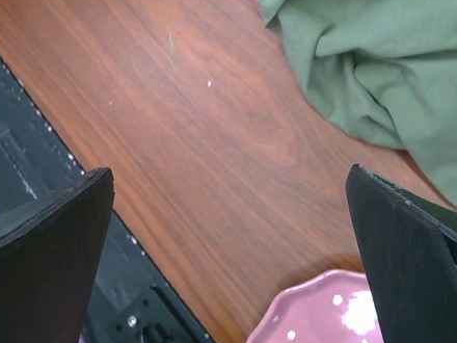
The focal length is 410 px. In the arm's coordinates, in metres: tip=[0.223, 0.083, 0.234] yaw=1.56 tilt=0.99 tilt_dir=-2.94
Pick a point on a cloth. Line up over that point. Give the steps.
Cloth: at (417, 31)
Where the gripper would land: (307, 168)
Error right in the picture: about 0.085 m
Error up in the picture: about 0.093 m
Picture right, in the arm's axes = (cos(yaw), sin(yaw)) = (cos(1.56), sin(1.56)) = (0.011, 1.000)
Picture up, in the arm's axes = (-sin(yaw), cos(yaw)) = (-1.000, 0.011)
Move = error right * picture right + error up * picture up = 0.085 * (0.011, 1.000) + 0.093 * (-1.000, 0.011) = (-0.092, 0.086) m
New position = tip + move = (0.223, 0.083) + (-0.092, 0.086) = (0.131, 0.169) m
Distance to move = sqrt((-0.092)^2 + 0.086^2) = 0.126 m
Lined up already (within 0.02 m)? 0.126 >= 0.02, so no
